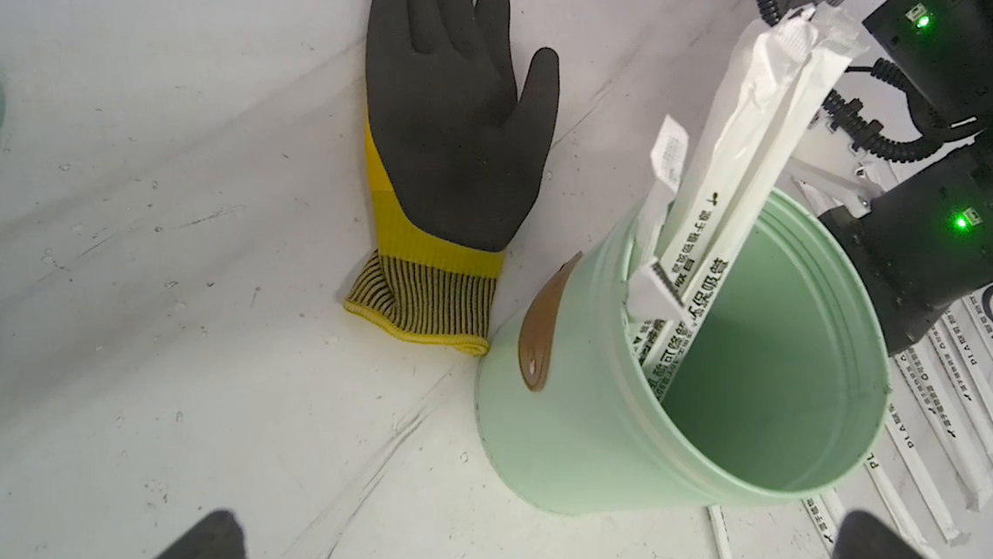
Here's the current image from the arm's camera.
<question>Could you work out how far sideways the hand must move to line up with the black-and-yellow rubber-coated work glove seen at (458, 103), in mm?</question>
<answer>left 51 mm</answer>
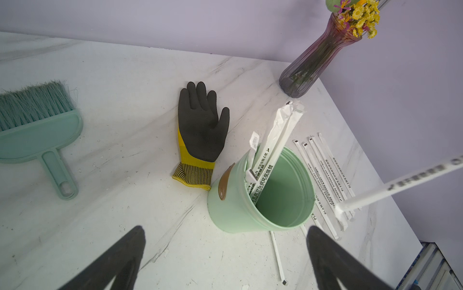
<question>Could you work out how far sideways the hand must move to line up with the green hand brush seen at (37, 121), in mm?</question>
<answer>left 299 mm</answer>
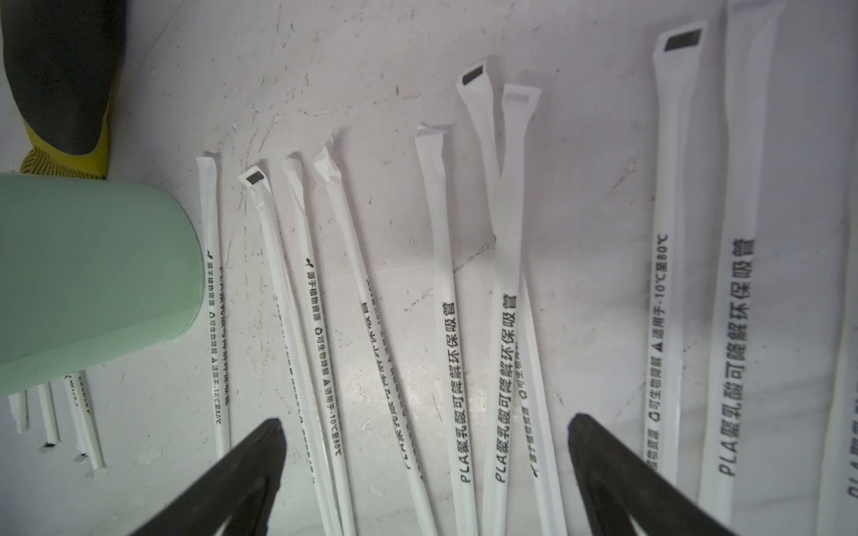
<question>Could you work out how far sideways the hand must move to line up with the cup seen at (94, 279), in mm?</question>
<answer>left 165 mm</answer>
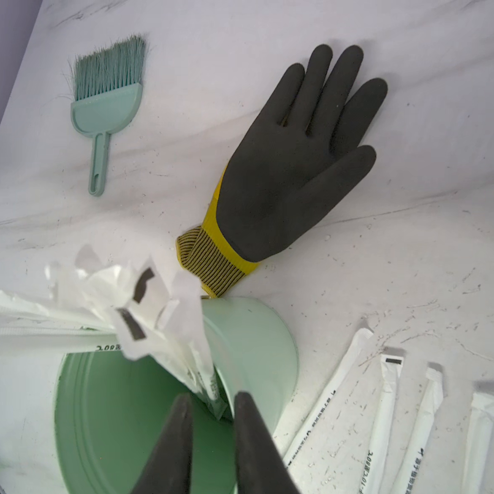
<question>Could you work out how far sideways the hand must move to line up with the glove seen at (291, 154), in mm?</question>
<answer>right 70 mm</answer>
